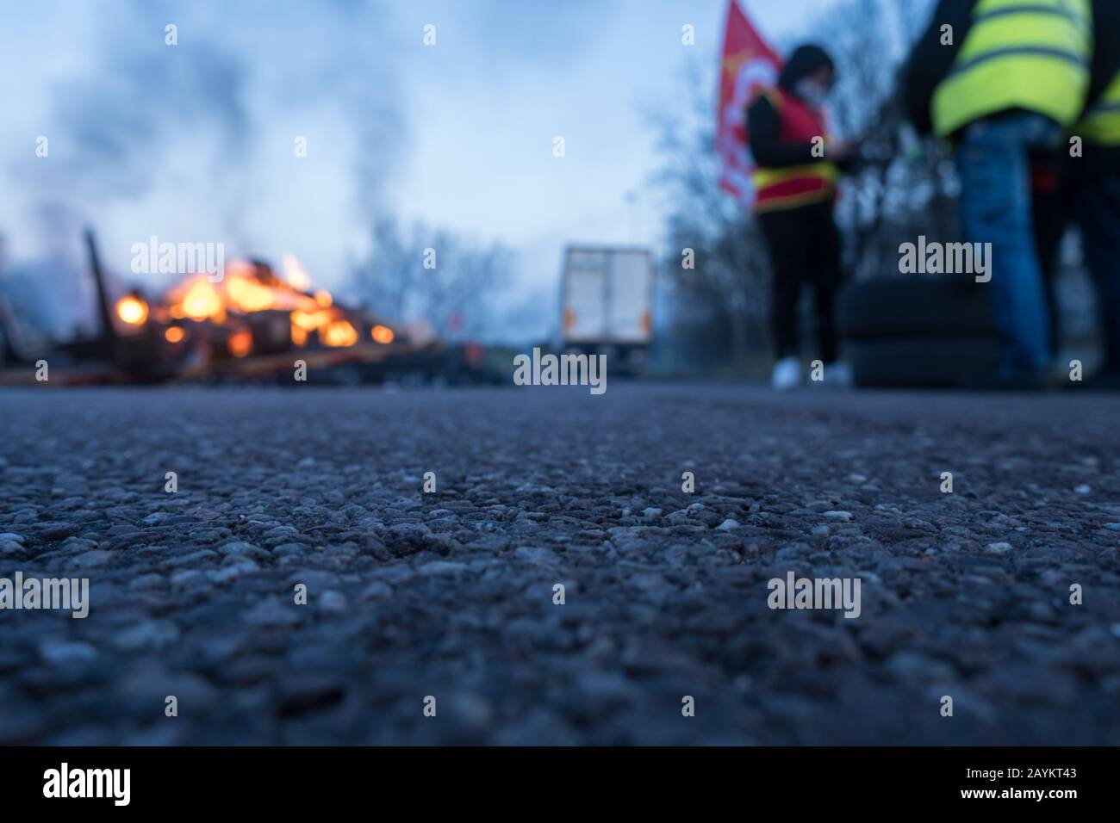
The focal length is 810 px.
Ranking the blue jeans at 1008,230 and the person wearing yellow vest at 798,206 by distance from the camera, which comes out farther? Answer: person wearing yellow vest
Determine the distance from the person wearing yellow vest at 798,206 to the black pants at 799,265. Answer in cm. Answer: 30
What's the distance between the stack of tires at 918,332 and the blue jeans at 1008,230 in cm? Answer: 74
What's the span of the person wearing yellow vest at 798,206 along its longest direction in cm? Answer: 164
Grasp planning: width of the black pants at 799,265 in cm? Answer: 33
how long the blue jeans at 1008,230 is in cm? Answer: 100
